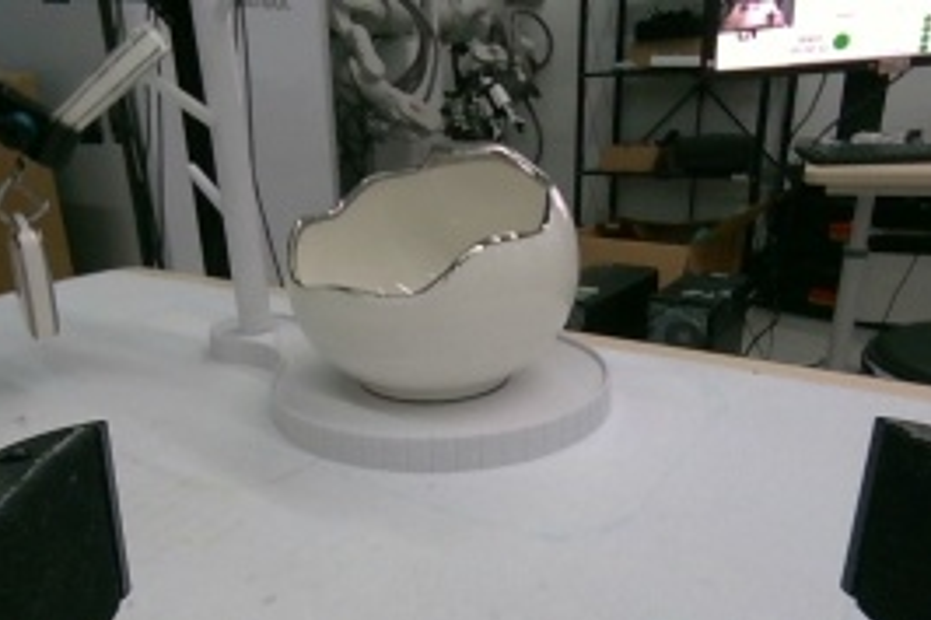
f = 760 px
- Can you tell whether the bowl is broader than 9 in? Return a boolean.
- False
